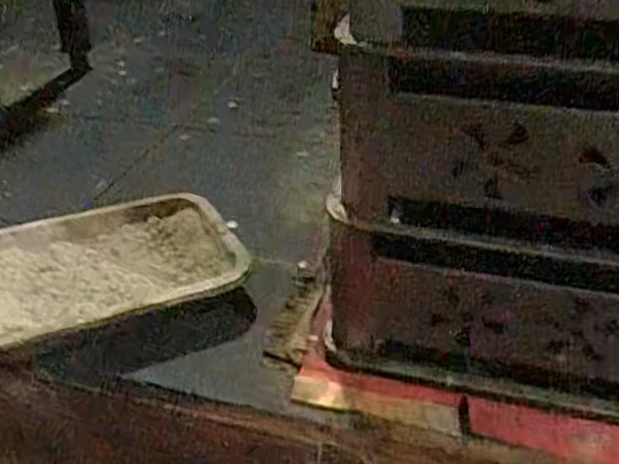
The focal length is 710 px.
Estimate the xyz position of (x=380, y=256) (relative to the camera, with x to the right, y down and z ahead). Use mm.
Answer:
(54, 19, 542)

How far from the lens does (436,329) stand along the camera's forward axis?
552 millimetres

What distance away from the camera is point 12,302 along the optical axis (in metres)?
0.65

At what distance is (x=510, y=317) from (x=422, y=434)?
0.364ft

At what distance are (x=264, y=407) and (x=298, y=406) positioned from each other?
0.089 ft

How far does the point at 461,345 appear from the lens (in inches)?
21.70

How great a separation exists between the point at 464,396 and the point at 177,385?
0.762 feet

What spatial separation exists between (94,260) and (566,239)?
0.45 metres

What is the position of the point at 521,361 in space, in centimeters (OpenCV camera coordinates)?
(16.1, 9.8, 54.3)

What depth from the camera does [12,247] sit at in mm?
698

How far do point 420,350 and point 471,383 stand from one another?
4.6cm

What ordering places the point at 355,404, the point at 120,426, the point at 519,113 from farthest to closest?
the point at 120,426 → the point at 355,404 → the point at 519,113

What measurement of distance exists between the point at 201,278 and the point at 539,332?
30.2 cm

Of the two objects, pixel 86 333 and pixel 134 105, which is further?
pixel 134 105

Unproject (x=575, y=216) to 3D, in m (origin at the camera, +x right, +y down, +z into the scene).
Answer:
(0.177, -0.010, 0.476)

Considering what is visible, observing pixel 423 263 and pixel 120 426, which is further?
pixel 120 426

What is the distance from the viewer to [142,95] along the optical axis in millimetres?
847

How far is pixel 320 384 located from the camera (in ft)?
1.89

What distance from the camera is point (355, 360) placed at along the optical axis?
0.59m

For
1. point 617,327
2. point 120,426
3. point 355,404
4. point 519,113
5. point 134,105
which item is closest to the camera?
point 519,113

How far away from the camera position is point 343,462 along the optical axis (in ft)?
1.87

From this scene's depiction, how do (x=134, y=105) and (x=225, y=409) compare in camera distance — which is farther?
(x=134, y=105)

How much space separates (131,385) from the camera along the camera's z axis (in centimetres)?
59.5
